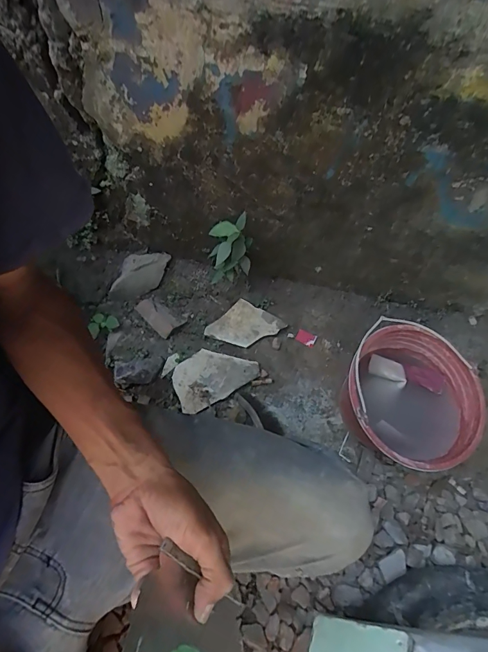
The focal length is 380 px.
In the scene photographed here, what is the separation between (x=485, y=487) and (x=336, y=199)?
62.8 centimetres

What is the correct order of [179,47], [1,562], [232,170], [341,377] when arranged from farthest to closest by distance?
[341,377]
[232,170]
[179,47]
[1,562]

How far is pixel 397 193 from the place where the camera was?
67.0 cm

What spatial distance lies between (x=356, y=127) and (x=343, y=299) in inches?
15.87

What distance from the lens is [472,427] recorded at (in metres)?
0.66

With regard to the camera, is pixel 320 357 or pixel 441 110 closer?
pixel 441 110

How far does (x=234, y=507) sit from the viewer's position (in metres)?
0.44

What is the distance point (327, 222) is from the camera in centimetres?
75.0

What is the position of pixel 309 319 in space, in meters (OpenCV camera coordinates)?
(0.152, -0.016, 0.873)

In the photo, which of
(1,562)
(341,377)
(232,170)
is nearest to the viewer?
(1,562)

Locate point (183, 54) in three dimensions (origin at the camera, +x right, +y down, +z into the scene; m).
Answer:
(-0.086, -0.390, 0.545)

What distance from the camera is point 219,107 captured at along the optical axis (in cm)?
59.7

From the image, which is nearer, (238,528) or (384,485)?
(238,528)

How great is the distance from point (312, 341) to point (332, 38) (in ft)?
1.82

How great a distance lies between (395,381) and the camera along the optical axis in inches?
28.67

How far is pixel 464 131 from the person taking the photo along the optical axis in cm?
57.6

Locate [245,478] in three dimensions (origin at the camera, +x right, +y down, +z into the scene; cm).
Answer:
(0.2, 18.3, 45.4)

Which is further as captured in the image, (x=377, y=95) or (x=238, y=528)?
(x=377, y=95)

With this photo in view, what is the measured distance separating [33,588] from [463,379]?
718mm

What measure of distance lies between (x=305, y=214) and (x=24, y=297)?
0.53m

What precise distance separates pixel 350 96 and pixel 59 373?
547mm

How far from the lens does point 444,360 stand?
2.352 feet

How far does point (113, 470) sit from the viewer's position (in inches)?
13.29
